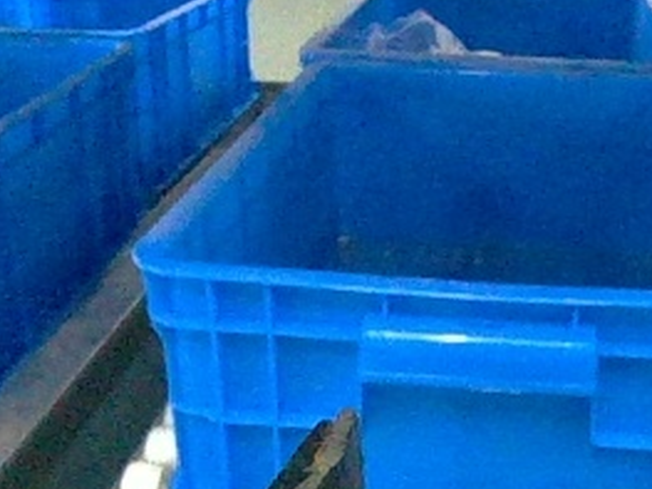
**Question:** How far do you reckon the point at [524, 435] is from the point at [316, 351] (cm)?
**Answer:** 10.2 centimeters

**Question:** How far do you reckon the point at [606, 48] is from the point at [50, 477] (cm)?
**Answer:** 87.3 centimeters

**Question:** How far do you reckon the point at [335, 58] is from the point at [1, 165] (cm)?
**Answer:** 29.4 centimeters

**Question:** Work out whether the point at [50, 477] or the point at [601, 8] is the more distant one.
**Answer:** the point at [601, 8]

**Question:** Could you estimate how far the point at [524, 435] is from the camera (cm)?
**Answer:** 45.1 centimeters

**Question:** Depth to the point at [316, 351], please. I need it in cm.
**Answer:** 45.4 centimeters

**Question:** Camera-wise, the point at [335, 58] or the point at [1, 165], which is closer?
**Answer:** the point at [1, 165]

